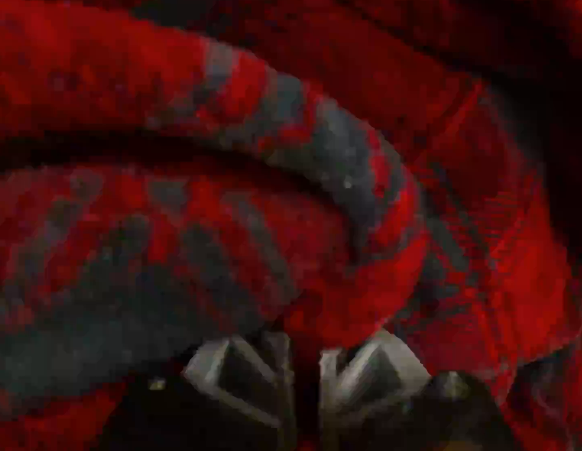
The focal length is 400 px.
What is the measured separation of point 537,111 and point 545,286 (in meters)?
0.070

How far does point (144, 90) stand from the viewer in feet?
0.219

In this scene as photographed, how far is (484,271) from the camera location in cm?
12.5

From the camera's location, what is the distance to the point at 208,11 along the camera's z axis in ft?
0.351

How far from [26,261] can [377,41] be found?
0.106 m

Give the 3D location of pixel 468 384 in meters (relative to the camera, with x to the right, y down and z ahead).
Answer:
(0.035, 0.032, 0.074)

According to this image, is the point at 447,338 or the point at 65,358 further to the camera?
the point at 447,338

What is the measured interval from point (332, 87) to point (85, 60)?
0.063m

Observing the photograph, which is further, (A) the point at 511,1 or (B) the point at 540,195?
(B) the point at 540,195

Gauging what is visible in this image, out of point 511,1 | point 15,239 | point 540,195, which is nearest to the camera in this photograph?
point 15,239

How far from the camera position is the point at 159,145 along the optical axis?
7.9 centimetres

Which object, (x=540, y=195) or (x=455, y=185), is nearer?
(x=455, y=185)

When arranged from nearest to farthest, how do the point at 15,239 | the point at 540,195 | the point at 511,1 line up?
the point at 15,239
the point at 511,1
the point at 540,195

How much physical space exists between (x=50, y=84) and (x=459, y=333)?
12.7 cm

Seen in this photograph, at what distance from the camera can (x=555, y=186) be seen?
150 mm

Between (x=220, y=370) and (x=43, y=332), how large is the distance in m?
0.036

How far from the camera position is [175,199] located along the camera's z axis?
3.08 inches

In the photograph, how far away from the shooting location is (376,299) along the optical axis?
9.5cm

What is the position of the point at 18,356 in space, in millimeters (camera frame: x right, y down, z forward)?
(-54, 26, 74)

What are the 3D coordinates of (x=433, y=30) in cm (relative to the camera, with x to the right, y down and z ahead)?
(4.5, -6.1, 11.6)

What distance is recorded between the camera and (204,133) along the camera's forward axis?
74mm

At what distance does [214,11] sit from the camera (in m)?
0.107
